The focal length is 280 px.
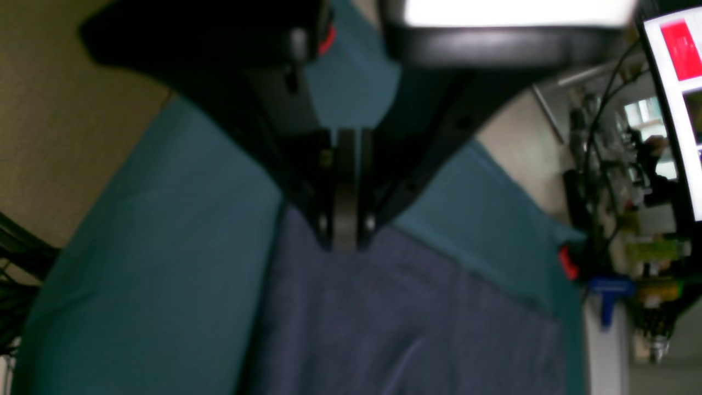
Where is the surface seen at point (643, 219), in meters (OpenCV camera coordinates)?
(0.873, 0.067, 0.870)

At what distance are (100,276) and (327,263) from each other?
12.9cm

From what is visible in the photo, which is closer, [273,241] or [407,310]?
[273,241]

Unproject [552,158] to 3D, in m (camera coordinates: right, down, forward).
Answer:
(0.446, -0.085, 0.647)

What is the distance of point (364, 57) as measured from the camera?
11.97 inches

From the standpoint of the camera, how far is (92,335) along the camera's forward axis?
0.134 metres

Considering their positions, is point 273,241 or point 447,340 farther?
point 447,340

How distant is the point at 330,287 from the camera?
0.709ft

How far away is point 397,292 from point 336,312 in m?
0.073

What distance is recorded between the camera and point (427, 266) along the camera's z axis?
30.0 centimetres

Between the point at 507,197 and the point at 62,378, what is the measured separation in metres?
0.514

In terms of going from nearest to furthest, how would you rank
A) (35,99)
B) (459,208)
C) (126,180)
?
(126,180) < (459,208) < (35,99)

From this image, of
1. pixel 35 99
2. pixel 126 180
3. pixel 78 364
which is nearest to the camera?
pixel 78 364

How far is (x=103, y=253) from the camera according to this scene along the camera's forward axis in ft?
0.481

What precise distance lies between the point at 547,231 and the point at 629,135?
0.748m

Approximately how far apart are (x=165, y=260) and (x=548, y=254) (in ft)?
1.848

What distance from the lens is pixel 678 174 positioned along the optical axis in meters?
0.464

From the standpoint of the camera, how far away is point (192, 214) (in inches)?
6.80

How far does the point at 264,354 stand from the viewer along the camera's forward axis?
0.176 metres

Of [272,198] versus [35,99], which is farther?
[35,99]

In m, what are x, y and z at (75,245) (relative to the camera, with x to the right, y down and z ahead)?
(-0.136, 0.024, 0.144)

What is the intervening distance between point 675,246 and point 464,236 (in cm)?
96.3

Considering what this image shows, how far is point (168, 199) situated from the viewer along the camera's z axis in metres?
0.168
